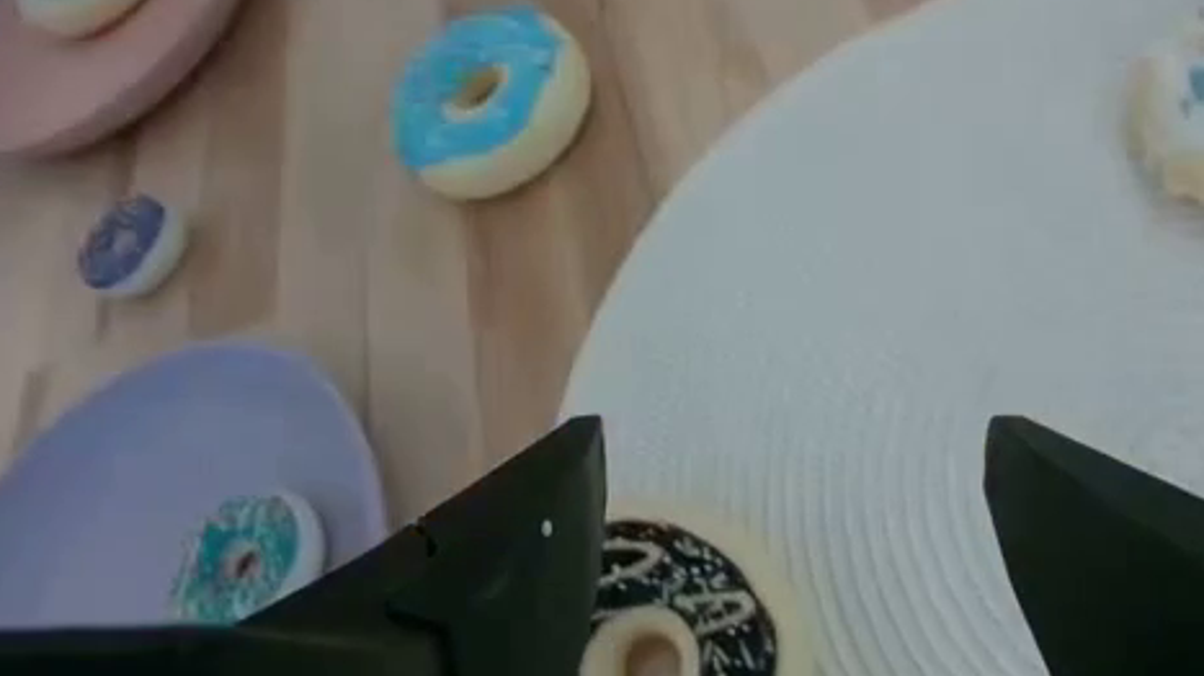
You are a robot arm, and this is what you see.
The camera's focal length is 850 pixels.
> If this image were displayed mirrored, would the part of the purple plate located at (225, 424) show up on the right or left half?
right
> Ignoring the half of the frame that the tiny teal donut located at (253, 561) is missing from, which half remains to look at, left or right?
left
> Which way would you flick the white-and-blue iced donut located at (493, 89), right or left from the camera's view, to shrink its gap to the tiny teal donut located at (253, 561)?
left
